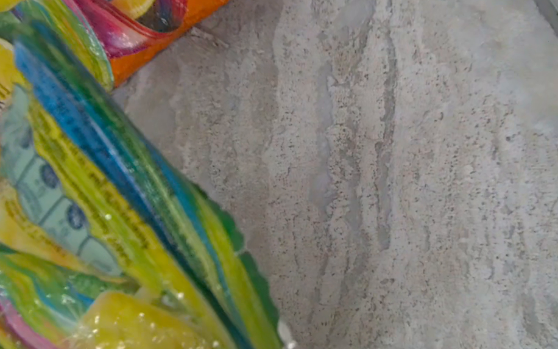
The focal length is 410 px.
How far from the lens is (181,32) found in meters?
0.189

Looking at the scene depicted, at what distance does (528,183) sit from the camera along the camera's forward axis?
0.531ft

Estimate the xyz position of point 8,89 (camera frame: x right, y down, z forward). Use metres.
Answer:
(-0.102, -0.030, 0.176)

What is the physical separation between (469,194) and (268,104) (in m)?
0.096

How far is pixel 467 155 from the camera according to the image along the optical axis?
6.65 inches

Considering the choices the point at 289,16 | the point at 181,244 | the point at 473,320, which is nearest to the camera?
the point at 181,244

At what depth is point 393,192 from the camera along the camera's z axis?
0.560ft

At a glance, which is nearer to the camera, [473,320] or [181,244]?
[181,244]

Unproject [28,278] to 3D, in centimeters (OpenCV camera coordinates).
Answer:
(-4.8, 1.9, 8.8)

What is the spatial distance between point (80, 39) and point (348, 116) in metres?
0.113

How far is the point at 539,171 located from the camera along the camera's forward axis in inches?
6.38

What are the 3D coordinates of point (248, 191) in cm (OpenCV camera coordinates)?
(-1.2, 0.7, 18.1)

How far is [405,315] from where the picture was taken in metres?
0.159

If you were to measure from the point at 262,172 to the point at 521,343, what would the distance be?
12.5 cm

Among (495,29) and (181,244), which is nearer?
(181,244)

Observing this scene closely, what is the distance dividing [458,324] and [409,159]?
66 millimetres

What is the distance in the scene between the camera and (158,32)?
0.603 feet

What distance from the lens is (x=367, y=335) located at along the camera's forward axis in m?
0.159

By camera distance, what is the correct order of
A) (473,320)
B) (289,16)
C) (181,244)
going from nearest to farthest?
(181,244), (473,320), (289,16)

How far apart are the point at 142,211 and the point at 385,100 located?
0.130m

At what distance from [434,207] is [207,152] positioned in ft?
0.333

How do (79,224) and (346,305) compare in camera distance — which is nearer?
(79,224)

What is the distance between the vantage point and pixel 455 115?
17.4cm
